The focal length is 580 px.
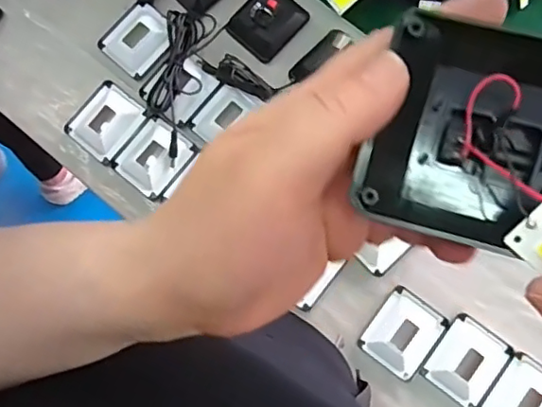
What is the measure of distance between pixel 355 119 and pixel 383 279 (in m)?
0.483

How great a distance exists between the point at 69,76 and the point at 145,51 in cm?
9.4

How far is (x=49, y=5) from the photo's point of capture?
0.683 m

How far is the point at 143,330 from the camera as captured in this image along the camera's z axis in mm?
192

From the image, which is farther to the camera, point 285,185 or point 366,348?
point 366,348

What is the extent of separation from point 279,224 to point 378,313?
486 millimetres

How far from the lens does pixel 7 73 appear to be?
681 millimetres

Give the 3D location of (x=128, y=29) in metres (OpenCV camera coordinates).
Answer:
(-0.168, -0.204, 0.672)

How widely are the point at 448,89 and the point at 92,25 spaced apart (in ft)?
1.908

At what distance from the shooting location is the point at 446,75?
189 millimetres

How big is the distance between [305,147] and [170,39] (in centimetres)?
54.2

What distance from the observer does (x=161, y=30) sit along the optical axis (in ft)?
2.154

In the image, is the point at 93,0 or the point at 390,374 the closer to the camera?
the point at 390,374

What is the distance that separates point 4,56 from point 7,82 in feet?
0.104

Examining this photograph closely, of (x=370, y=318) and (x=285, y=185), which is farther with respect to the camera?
(x=370, y=318)

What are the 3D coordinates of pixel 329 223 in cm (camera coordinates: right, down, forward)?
(2.1, 0.7, 20.3)

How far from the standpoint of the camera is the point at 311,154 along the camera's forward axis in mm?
157

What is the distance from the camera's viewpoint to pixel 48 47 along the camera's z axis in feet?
2.212

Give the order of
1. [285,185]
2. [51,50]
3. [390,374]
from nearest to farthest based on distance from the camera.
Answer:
[285,185] < [390,374] < [51,50]

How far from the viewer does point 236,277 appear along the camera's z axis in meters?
0.162

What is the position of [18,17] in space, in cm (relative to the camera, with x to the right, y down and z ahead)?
(-30.2, -22.2, 68.0)

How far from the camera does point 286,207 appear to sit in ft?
0.522

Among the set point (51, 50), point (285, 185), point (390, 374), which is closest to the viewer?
point (285, 185)
